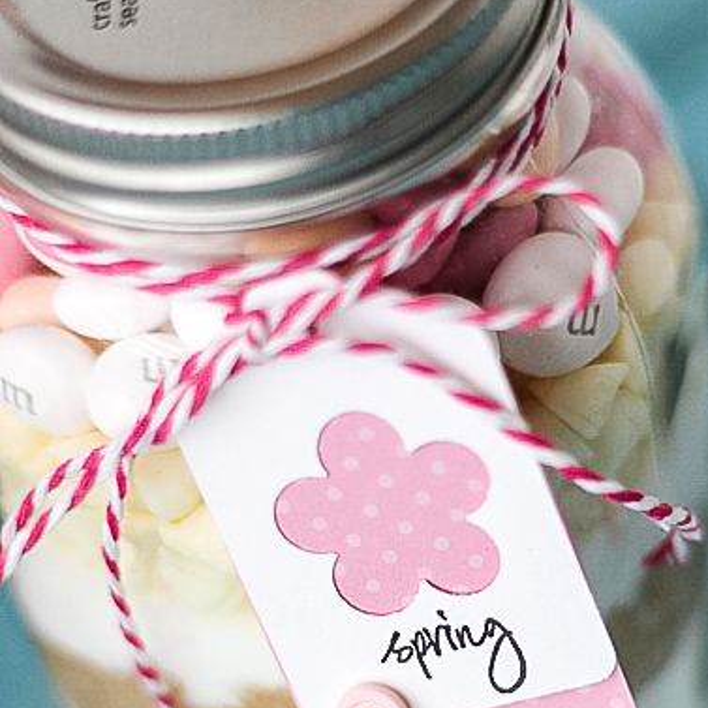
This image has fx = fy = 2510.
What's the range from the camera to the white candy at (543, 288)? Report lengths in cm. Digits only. 27.0
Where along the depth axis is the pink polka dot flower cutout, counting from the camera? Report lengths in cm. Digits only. 27.5
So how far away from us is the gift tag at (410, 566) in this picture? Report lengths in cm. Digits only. 27.7
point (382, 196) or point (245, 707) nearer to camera point (382, 196)
